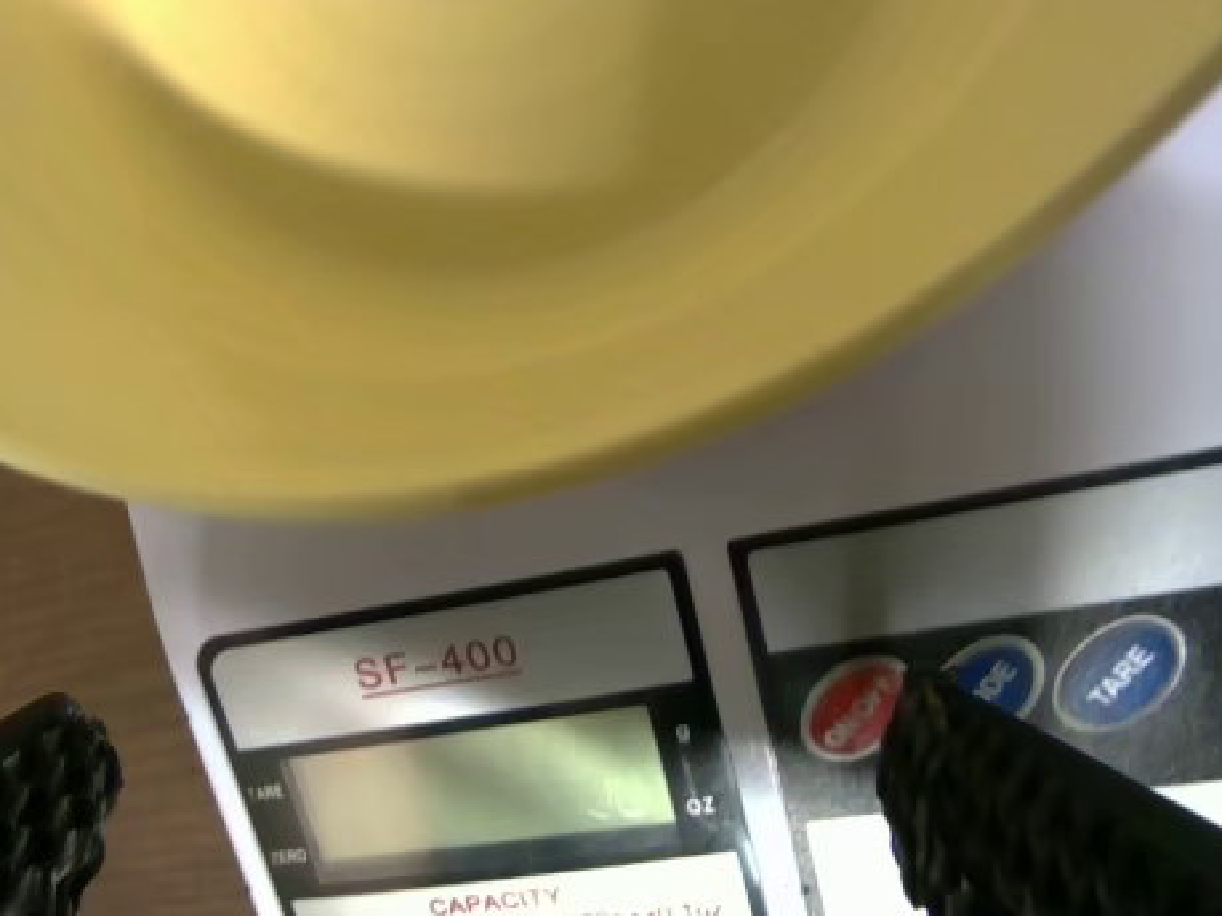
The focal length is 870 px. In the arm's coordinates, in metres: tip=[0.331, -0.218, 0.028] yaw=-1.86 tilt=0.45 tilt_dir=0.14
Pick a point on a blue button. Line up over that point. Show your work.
Blue button: pixel (1119, 675)
Spot straight below the gripper: (515, 693)
Error right in the image ≈ 0.071 m
Error up in the image ≈ 0.008 m
Image right, in the arm's axes = (cos(yaw), sin(yaw)) = (cos(-1.86), sin(-1.86)) = (-0.285, -0.958)
Image up, in the arm's axes = (-sin(yaw), cos(yaw)) = (0.958, -0.285)
Move = error right · image right + error up · image up = 0.071 · (-0.285, -0.958) + 0.008 · (0.958, -0.285) = (-0.013, -0.070) m
Goal = tip + move = (0.331, -0.218) + (-0.013, -0.070) = (0.318, -0.288) m
Distance to move = √((-0.013)² + (-0.070)²) = 0.071 m
Lined up to begin with (within 0.02 m)? 0.071 ≥ 0.02, so no
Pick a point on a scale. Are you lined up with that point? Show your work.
Scale: pixel (539, 698)
Spot straight below the gripper: (515, 693)
Error right in the image ≈ 0.003 m
Error up in the image ≈ -0.001 m
Image right, in the arm's axes = (cos(yaw), sin(yaw)) = (cos(-1.86), sin(-1.86)) = (-0.285, -0.958)
Image up, in the arm's axes = (-sin(yaw), cos(yaw)) = (0.958, -0.285)
Move = error right · image right + error up · image up = 0.003 · (-0.285, -0.958) + (-0.001) · (0.958, -0.285) = (-0.002, -0.003) m
Goal = tip + move = (0.331, -0.218) + (-0.002, -0.003) = (0.329, -0.221) m
Distance to move = √((-0.002)² + (-0.003)²) = 0.004 m
Lined up (within 0.02 m)? 0.004 < 0.02, so yes
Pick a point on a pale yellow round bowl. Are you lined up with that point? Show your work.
Pale yellow round bowl: pixel (296, 235)
Spot straight below the gripper: (515, 693)
Error right in the image ≈ -0.018 m
Error up in the image ≈ 0.055 m
Image right, in the arm's axes = (cos(yaw), sin(yaw)) = (cos(-1.86), sin(-1.86)) = (-0.285, -0.958)
Image up, in the arm's axes = (-sin(yaw), cos(yaw)) = (0.958, -0.285)
Move = error right · image right + error up · image up = -0.018 · (-0.285, -0.958) + 0.055 · (0.958, -0.285) = (0.058, 0.002) m
Goal = tip + move = (0.331, -0.218) + (0.058, 0.002) = (0.389, -0.216) m
Distance to move = √(0.058² + 0.002²) = 0.058 m
Lined up (within 0.02 m)? 0.058 ≥ 0.02, so no
